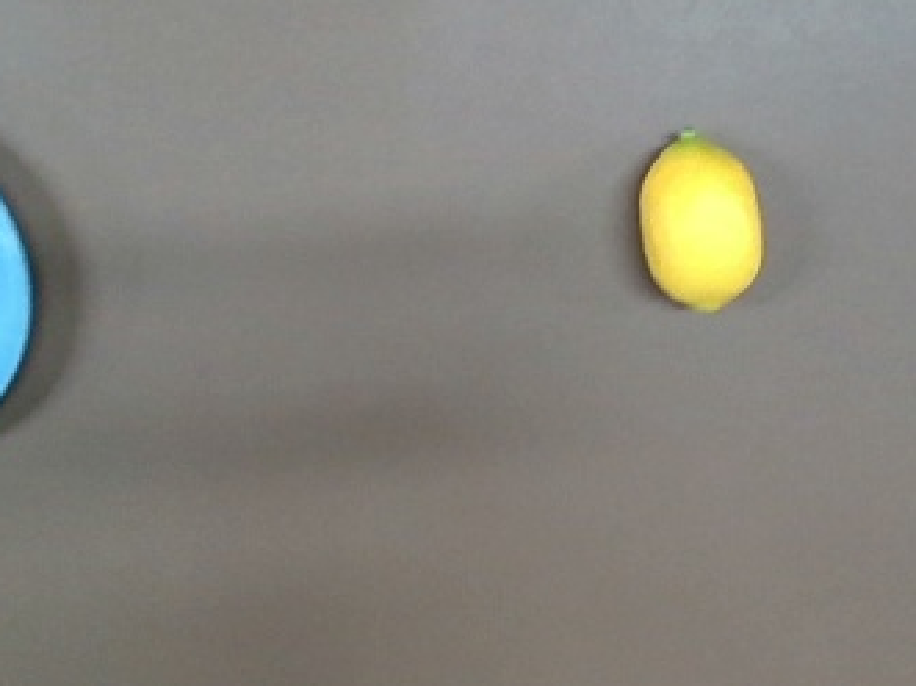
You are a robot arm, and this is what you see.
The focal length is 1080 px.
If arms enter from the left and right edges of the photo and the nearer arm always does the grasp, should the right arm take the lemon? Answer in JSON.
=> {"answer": "yes"}
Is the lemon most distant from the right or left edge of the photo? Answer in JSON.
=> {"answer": "left"}
